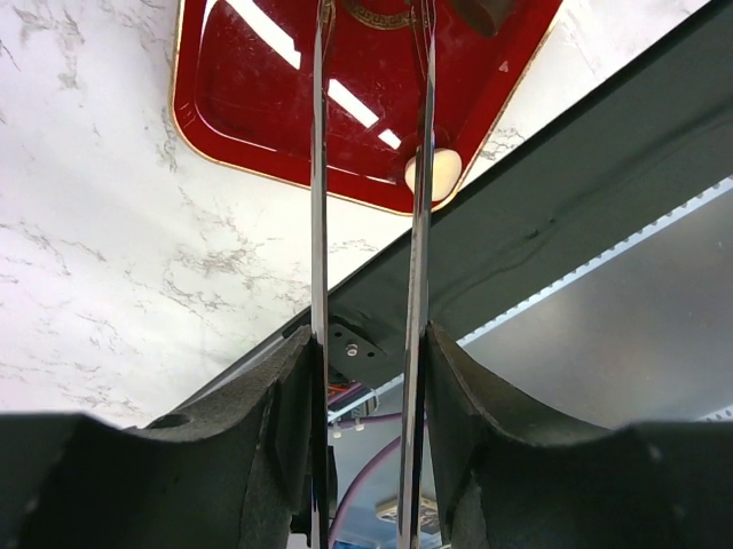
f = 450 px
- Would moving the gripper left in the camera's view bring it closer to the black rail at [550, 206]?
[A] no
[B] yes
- A
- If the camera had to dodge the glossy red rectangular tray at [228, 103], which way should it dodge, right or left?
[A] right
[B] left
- A
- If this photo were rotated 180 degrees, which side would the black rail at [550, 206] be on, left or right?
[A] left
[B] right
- A
